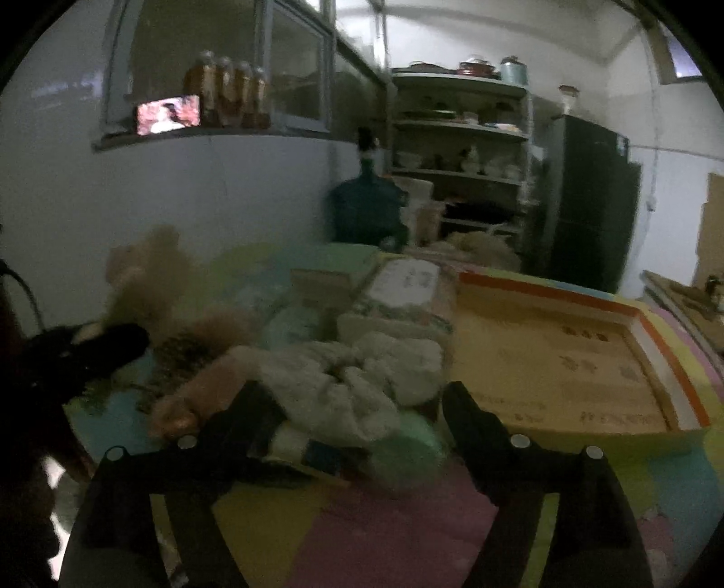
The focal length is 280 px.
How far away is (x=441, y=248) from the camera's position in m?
1.217

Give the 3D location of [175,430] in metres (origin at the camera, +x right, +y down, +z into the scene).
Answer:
(-0.110, 0.074, 0.131)

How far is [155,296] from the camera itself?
0.107m

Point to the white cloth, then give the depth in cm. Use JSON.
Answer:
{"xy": [357, 376], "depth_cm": 14.2}

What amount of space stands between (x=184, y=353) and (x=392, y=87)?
2.235m

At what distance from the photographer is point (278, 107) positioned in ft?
1.895

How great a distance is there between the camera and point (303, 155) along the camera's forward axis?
0.771 m

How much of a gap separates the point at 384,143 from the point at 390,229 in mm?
1080

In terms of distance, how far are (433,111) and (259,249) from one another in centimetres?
170.2

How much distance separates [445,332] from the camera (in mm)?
185

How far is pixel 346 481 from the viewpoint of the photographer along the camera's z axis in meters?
0.134

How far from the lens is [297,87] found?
79.1cm

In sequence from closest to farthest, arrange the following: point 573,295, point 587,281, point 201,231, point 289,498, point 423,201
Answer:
point 289,498
point 573,295
point 201,231
point 423,201
point 587,281

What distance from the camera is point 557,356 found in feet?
0.727

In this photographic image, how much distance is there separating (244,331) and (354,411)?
13.6 cm

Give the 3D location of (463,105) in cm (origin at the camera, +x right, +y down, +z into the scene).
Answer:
(82.4, -156.1, 160.3)

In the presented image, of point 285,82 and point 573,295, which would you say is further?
point 285,82

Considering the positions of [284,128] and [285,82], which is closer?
[284,128]

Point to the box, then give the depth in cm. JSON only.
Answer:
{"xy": [565, 362], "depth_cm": 21.2}
